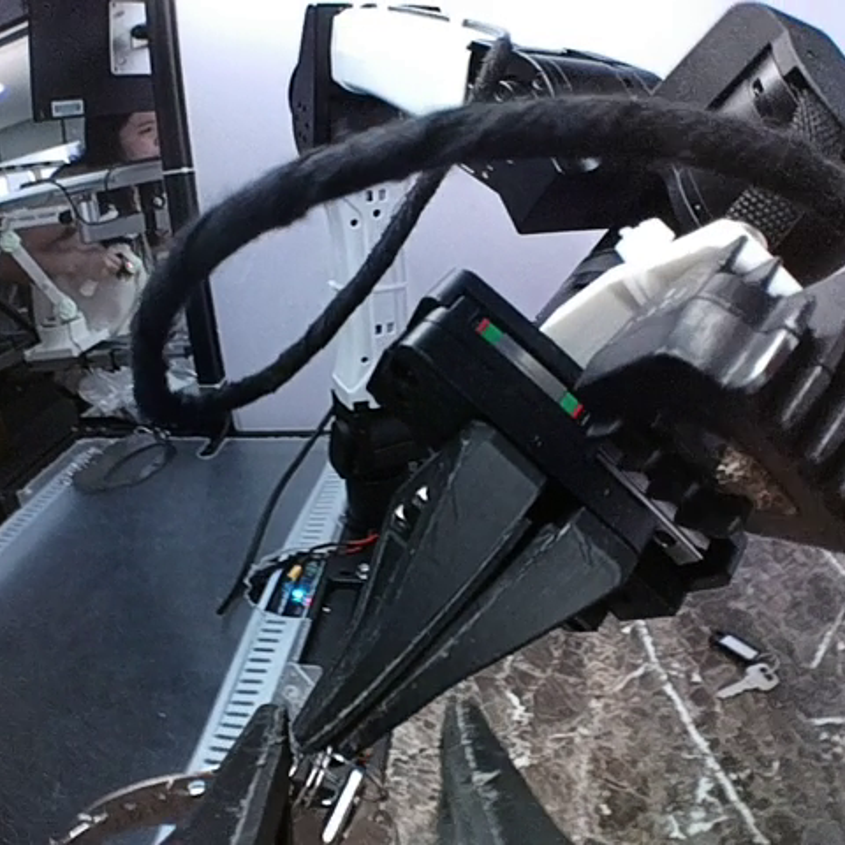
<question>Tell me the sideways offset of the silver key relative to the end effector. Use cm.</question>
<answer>29.0 to the right</answer>
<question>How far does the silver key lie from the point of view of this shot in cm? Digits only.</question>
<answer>34.8</answer>
